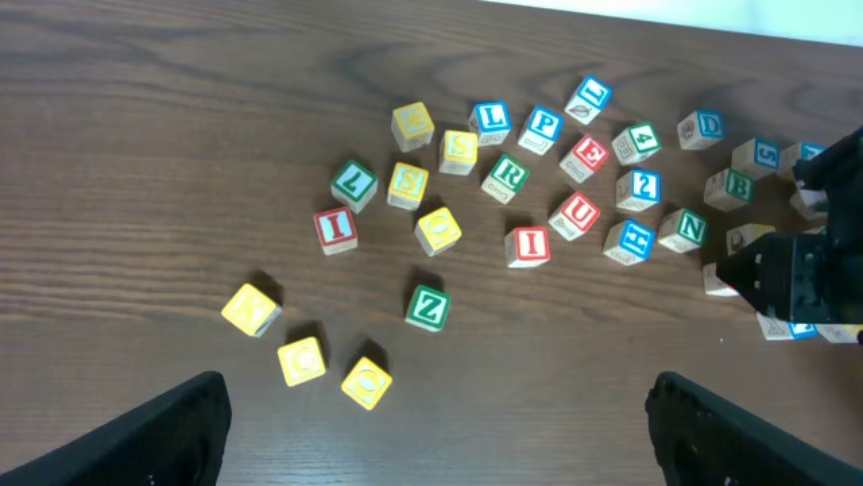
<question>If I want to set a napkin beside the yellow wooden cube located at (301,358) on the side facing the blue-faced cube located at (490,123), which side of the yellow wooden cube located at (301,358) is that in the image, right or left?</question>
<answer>Right</answer>
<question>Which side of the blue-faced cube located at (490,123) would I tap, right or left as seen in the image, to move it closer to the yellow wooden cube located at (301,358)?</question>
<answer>Right</answer>
